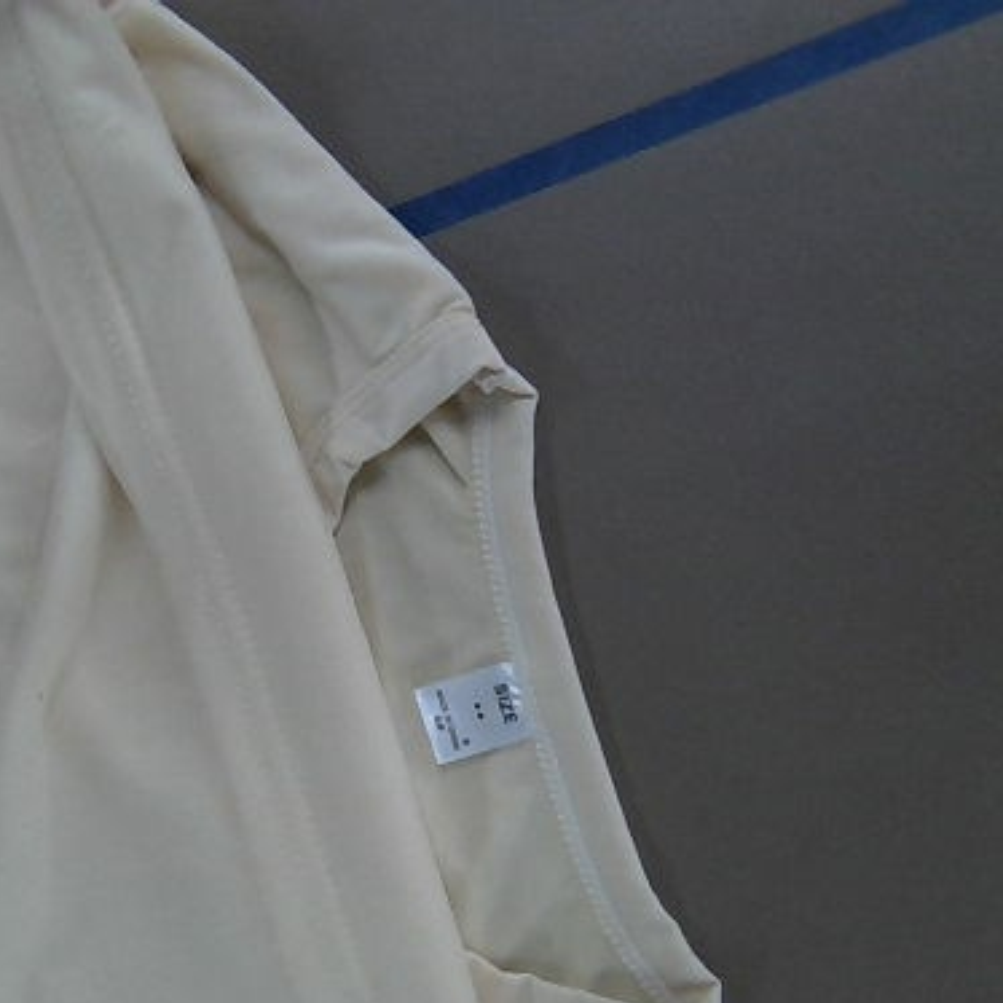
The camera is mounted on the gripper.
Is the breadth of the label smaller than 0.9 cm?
nope
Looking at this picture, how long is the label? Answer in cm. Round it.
3 cm
